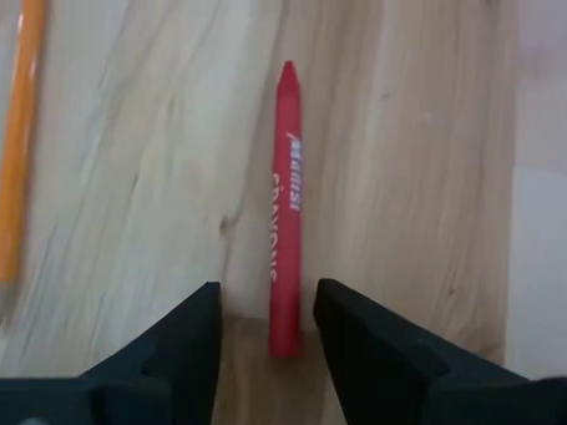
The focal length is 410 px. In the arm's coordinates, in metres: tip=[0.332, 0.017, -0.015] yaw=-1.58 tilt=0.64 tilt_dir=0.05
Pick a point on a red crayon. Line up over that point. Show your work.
Red crayon: at (285, 212)
Spot straight below the gripper: (269, 298)
Offset right in the picture ≈ 0.004 m
Offset up in the picture ≈ 0.020 m
Picture right, in the arm's axes = (cos(yaw), sin(yaw)) = (cos(-1.58), sin(-1.58)) = (-0.009, -1.000)
Picture up, in the arm's axes = (-sin(yaw), cos(yaw)) = (1.000, -0.009)
Move = offset right × picture right + offset up × picture up = 0.004 × (-0.009, -1.000) + 0.020 × (1.000, -0.009) = (0.020, -0.004) m
New position = tip + move = (0.332, 0.017) + (0.020, -0.004) = (0.352, 0.013) m
Length of the move = √(0.020² + (-0.004)²) = 0.02040 m
Lined up before the move (within 0.02 m)? 0.02040 ≥ 0.02, so no
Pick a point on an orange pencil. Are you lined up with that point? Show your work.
Orange pencil: at (14, 162)
Spot straight below the gripper: (269, 298)
Offset right in the picture ≈ -0.073 m
Offset up in the picture ≈ 0.038 m
Picture right, in the arm's axes = (cos(yaw), sin(yaw)) = (cos(-1.58), sin(-1.58)) = (-0.009, -1.000)
Picture up, in the arm's axes = (-sin(yaw), cos(yaw)) = (1.000, -0.009)
Move = offset right × picture right + offset up × picture up = -0.073 × (-0.009, -1.000) + 0.038 × (1.000, -0.009) = (0.039, 0.073) m
New position = tip + move = (0.332, 0.017) + (0.039, 0.073) = (0.371, 0.090) m
Length of the move = √(0.039² + 0.073²) = 0.083 m
Lined up (within 0.02 m)? 0.083 ≥ 0.02, so no
